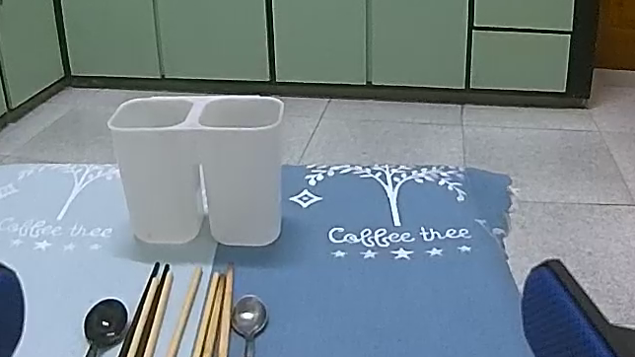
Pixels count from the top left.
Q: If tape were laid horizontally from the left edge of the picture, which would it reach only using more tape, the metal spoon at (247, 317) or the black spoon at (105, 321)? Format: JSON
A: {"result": "the metal spoon"}
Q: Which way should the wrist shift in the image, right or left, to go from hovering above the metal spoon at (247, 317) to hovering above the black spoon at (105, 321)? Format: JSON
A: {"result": "left"}
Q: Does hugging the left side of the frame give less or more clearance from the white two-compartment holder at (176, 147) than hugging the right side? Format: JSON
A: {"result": "less"}
